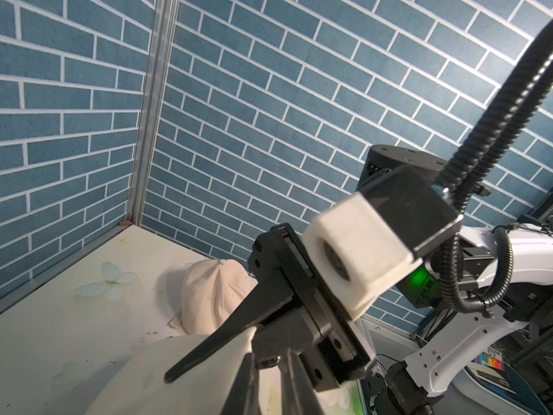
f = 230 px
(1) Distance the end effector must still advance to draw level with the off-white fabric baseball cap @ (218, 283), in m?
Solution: roughly 0.330 meters
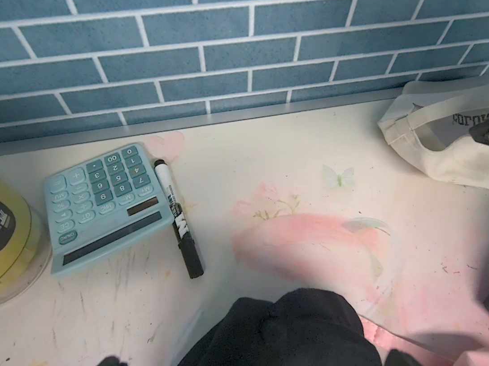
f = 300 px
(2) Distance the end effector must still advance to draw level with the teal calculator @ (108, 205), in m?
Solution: roughly 0.221 meters
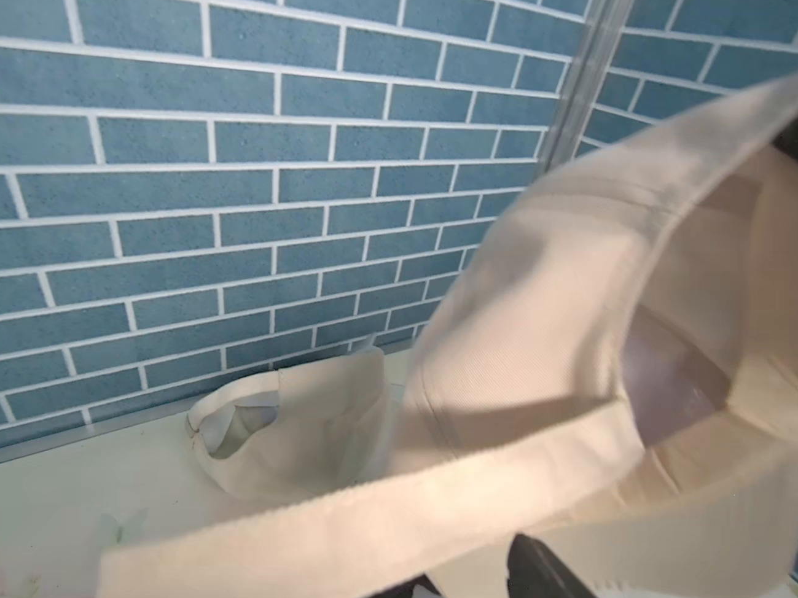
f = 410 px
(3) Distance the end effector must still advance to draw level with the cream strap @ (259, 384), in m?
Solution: roughly 0.217 meters
